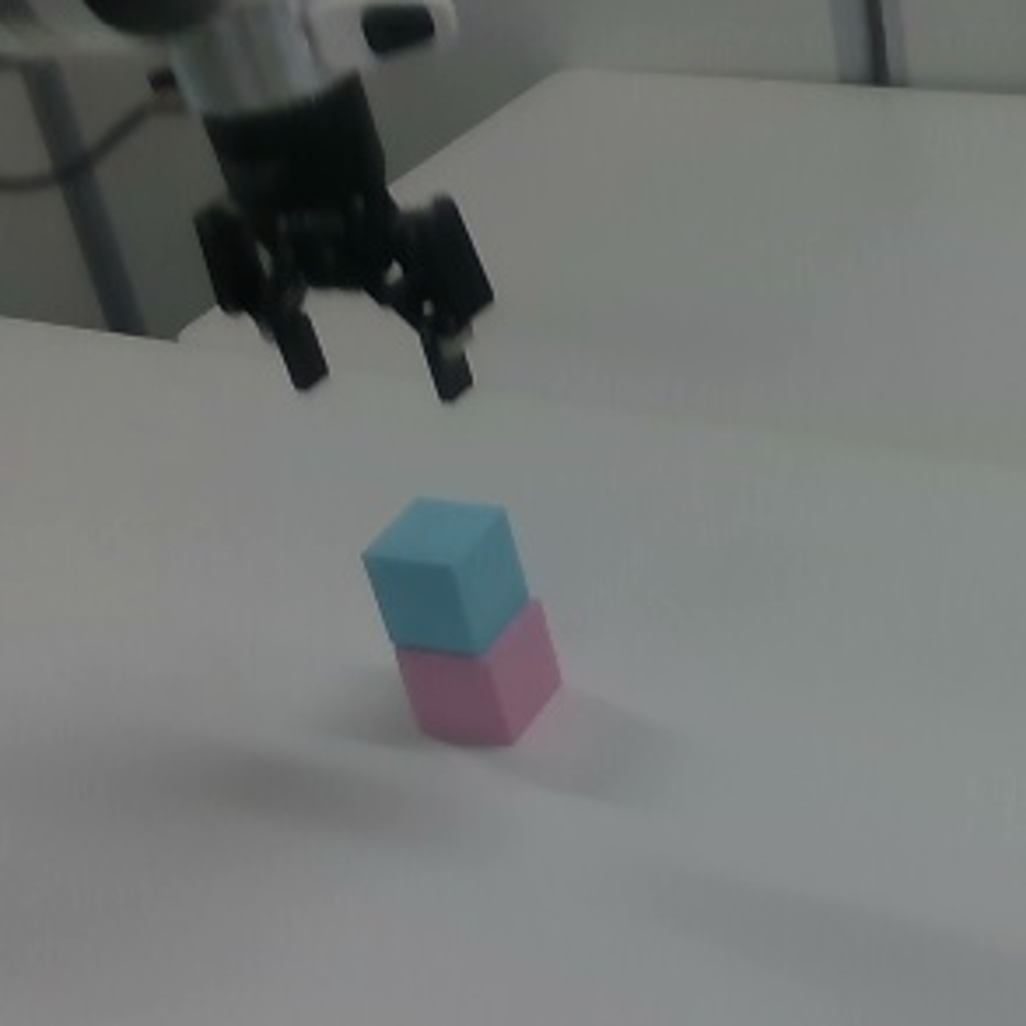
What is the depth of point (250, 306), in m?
1.076
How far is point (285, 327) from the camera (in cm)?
107.6
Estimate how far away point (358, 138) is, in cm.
98.9
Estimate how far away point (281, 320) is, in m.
1.074
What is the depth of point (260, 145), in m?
0.968
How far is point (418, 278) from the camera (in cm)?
103.0
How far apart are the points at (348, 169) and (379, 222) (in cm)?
3.0
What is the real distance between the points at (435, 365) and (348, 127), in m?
0.123
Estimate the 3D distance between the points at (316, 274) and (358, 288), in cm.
2.9
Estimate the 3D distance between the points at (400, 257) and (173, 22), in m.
0.200
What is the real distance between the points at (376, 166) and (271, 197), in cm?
5.2
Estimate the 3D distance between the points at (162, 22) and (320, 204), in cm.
14.5
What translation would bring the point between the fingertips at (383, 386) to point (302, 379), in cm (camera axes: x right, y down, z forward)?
-4.3, -0.4, 1.0
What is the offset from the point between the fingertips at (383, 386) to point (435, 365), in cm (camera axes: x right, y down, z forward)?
3.4, -0.7, -4.1
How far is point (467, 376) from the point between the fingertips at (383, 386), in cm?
5.7
